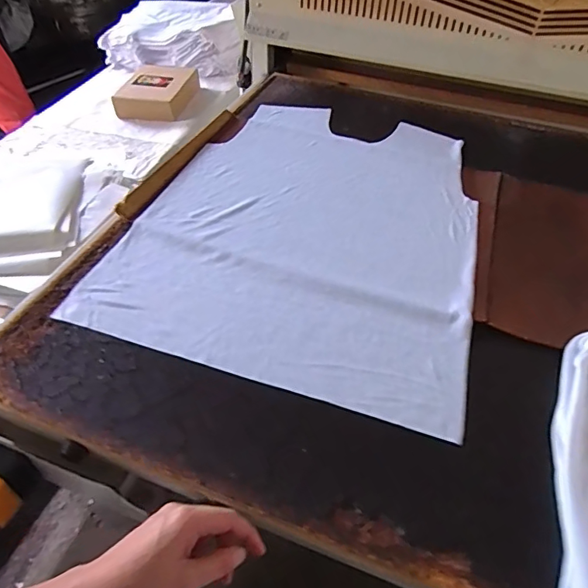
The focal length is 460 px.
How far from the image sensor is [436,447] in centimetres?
54.4

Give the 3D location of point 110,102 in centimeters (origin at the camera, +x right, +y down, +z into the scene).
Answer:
(-60.2, -63.3, 148.9)

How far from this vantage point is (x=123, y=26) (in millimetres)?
1938

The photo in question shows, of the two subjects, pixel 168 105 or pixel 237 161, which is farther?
pixel 168 105

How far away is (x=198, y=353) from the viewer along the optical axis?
2.046 ft

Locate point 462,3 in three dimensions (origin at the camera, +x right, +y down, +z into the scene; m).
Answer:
(0.379, -0.653, 0.986)

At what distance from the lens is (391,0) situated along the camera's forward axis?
1029mm

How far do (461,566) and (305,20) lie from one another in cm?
115.3

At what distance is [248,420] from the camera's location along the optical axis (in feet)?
1.83

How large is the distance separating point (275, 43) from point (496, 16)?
531mm

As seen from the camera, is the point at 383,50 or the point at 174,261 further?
the point at 383,50

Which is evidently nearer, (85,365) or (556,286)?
(85,365)

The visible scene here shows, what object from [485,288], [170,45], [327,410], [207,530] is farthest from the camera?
[170,45]

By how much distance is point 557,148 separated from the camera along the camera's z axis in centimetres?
100.5

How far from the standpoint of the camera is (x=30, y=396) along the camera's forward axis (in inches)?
22.43

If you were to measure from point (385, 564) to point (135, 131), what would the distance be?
1397 millimetres

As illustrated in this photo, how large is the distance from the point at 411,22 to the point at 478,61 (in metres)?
0.19

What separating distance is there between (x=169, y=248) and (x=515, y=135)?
82.9cm

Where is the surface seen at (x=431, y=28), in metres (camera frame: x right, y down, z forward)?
(0.325, -0.626, 1.041)

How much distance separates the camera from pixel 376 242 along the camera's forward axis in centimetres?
76.4

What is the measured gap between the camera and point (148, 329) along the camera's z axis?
641 millimetres

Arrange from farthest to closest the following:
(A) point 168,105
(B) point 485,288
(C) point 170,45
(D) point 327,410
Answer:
(C) point 170,45 → (A) point 168,105 → (B) point 485,288 → (D) point 327,410

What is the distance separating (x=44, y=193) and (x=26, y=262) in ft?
0.80
